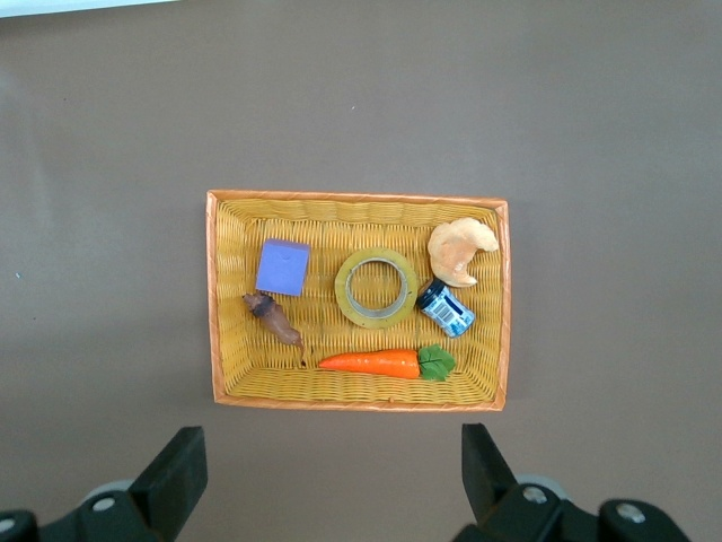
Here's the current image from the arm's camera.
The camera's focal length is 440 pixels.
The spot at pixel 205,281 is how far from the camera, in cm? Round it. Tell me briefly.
Measured from the camera, the spot at pixel 205,281 is 63 centimeters away.
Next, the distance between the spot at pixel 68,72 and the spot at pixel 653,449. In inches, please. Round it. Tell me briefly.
Between the spot at pixel 68,72 and the spot at pixel 653,449, the distance is 40 inches.
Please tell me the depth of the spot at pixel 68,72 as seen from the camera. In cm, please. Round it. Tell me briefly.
From the lens, the spot at pixel 68,72 is about 61 centimeters away.
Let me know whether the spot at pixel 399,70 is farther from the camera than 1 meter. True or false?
False.
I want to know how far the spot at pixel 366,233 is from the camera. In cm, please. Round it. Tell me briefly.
From the lens, the spot at pixel 366,233 is about 63 centimeters away.
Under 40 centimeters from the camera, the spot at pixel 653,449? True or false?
False.
